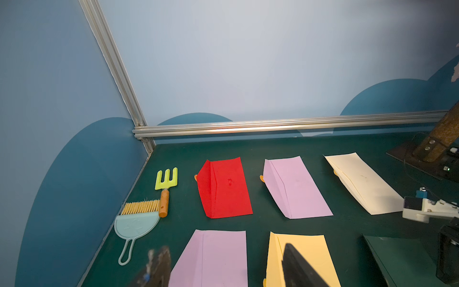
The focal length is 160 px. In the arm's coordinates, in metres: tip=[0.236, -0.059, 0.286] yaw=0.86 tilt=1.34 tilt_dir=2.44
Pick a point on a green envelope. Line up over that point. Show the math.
Green envelope: at (407, 266)
Spot straight below the gripper: below the picture
Offset right in the picture: about 0.340 m
Offset up in the picture: about 0.067 m
Picture right, in the arm's axes = (cos(yaw), sin(yaw)) = (cos(0.86), sin(0.86)) = (0.652, 0.758)
Picture up, in the arm's axes = (-sin(yaw), cos(yaw)) = (-0.758, 0.652)
Move = offset right * picture right + offset up * picture up = 0.340 * (0.652, 0.758) + 0.067 * (-0.758, 0.652) = (0.171, 0.301) m
New position = tip + move = (0.236, -0.059) + (0.171, 0.301) = (0.407, 0.242) m
Length of the move = sqrt(0.171^2 + 0.301^2) = 0.346 m
Lined up to begin with (within 0.02 m)? 0.346 >= 0.02, so no
